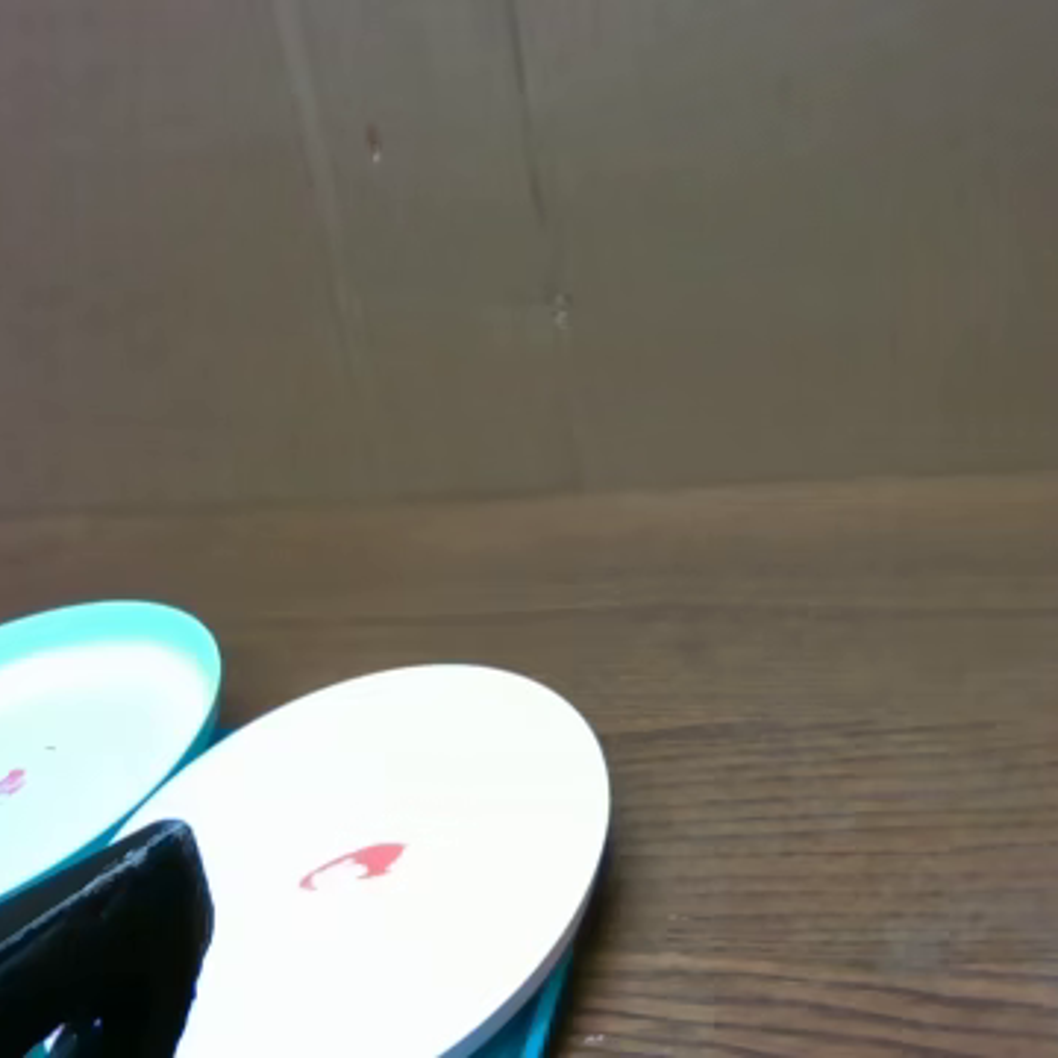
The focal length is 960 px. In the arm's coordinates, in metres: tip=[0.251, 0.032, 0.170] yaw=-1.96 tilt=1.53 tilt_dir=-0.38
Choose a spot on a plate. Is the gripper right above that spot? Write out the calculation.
Plate: at (395, 812)
Spot straight below the gripper: below the picture
Gap right in the picture ≈ -0.118 m
Gap up in the picture ≈ 0.196 m
Picture right, in the arm's axes = (cos(yaw), sin(yaw)) = (cos(-1.96), sin(-1.96)) = (-0.379, -0.925)
Picture up, in the arm's axes = (-sin(yaw), cos(yaw)) = (0.925, -0.379)
Move = gap right × picture right + gap up × picture up = -0.118 × (-0.379, -0.925) + 0.196 × (0.925, -0.379) = (0.226, 0.035) m
Goal = tip + move = (0.251, 0.032) + (0.226, 0.035) = (0.477, 0.067) m
Distance to move = √(0.226² + 0.035²) = 0.229 m
Lined up (within 0.02 m)? 0.229 ≥ 0.02, so no
